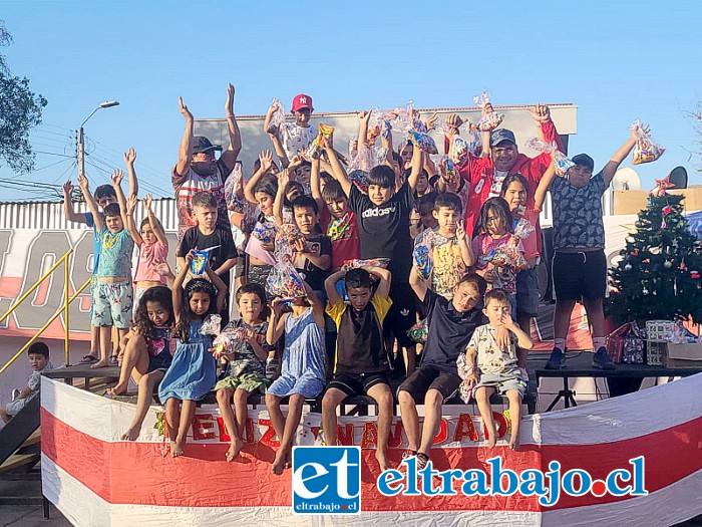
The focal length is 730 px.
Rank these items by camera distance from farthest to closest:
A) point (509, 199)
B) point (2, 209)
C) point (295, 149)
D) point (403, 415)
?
1. point (2, 209)
2. point (295, 149)
3. point (509, 199)
4. point (403, 415)

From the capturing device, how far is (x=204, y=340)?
5824 millimetres

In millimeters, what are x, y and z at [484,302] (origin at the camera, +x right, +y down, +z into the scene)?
(995, 291, 5449)

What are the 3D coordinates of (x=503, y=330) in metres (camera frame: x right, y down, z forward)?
(1.10, 0.48, 5.27)

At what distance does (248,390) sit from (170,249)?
662 cm

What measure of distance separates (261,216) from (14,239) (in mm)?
8029

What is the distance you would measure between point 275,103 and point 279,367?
2636 mm

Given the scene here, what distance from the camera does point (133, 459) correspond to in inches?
228

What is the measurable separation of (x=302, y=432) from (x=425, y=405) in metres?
0.99

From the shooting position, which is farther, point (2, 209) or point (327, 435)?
point (2, 209)

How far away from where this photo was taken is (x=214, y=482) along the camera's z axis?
223 inches

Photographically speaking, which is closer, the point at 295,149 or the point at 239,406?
the point at 239,406

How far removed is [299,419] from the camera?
5402 millimetres

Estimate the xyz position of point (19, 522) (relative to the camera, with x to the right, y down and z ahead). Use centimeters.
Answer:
(-322, 251, 711)

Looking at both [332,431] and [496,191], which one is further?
[496,191]

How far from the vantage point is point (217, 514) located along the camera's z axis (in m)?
5.67

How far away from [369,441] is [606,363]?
2333 mm

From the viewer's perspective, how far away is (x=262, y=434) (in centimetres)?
557

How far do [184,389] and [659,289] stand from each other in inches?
172

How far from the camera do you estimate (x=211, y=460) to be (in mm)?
5668

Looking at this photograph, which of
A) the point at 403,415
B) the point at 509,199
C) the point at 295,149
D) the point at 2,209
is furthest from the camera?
the point at 2,209

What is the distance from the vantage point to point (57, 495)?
22.5ft

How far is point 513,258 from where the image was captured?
18.6 feet
